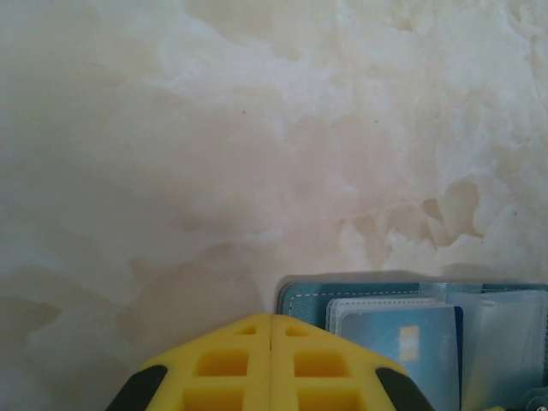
> Robot, how far are your fingertips from the blue credit card located at (421, 338)? Give it in inches. Digits only.
2.3
